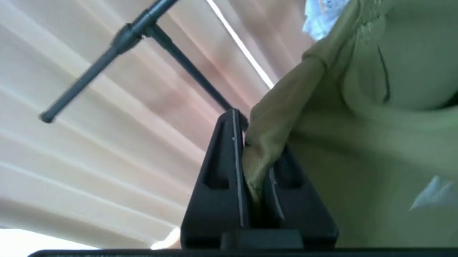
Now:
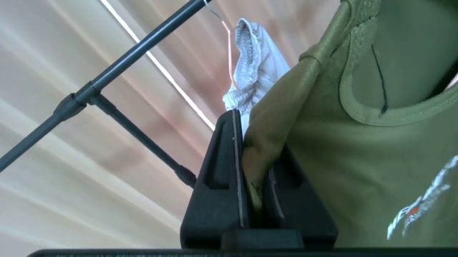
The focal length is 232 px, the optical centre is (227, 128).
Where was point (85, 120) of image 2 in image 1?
[131, 61]
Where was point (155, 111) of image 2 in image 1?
[203, 53]
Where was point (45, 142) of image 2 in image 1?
[96, 83]
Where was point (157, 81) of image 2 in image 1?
[207, 18]
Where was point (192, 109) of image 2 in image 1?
[242, 52]
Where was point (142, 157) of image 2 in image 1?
[186, 101]
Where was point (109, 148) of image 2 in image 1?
[156, 91]
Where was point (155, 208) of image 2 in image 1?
[197, 153]
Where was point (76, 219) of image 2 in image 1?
[125, 158]
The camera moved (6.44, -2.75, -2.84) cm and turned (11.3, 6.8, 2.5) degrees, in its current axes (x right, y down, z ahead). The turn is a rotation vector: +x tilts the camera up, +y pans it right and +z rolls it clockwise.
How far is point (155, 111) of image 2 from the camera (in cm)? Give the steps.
In image 1: (203, 53)
Lens distortion: small
Corrected for the turn = (203, 53) rotated by (-11.3, -6.8, -2.5) degrees = (174, 102)
Shift in x = 174 - 155 = 19 px
Pixels from centre = 174 - 227 = -53 px
Depth = (focal length × move right - pixels from centre × move ahead) / shift = (232 × 6.44 - (-53) × (-2.84)) / 19 = (1494.08 - 150.52) / 19 = 1343.56 / 19 = 70.7 cm
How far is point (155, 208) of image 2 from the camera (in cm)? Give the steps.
In image 1: (197, 153)
Lens distortion: small
Corrected for the turn = (197, 153) rotated by (-11.3, -6.8, -2.5) degrees = (169, 204)
Shift in x = 169 - 155 = 14 px
Pixels from centre = 169 - 227 = -58 px
Depth = (focal length × move right - pixels from centre × move ahead) / shift = (232 × 6.44 - (-58) × (-2.84)) / 14 = (1494.08 - 164.72) / 14 = 1329.36 / 14 = 95.0 cm
